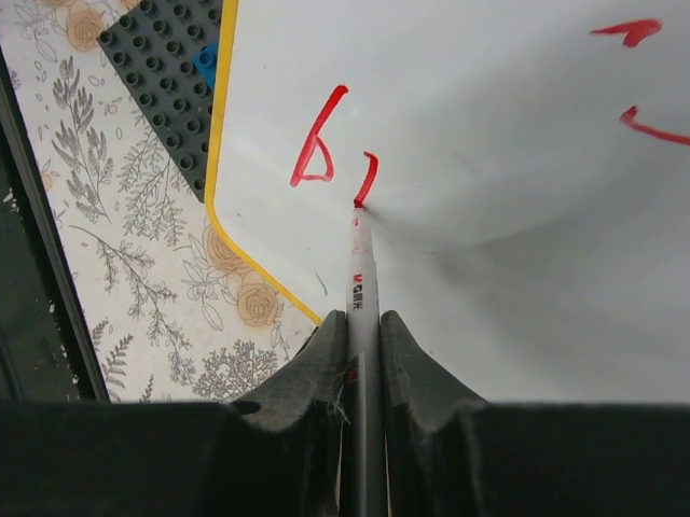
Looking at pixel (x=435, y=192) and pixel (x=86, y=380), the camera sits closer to pixel (x=435, y=192).
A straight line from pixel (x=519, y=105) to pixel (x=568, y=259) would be 5.1 centimetres long.
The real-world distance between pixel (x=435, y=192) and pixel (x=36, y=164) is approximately 28.7 centimetres.
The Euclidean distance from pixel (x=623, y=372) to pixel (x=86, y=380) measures 30.8 centimetres.
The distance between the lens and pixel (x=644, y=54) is 10.2 centimetres.
